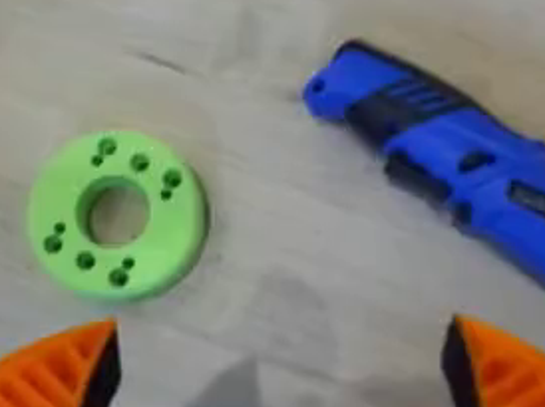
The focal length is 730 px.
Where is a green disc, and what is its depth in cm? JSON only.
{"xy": [114, 157], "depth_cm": 37.1}
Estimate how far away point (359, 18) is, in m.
0.394
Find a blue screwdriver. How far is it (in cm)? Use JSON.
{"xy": [484, 171], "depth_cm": 33.7}
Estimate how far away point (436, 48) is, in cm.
38.8
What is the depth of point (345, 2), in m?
0.395
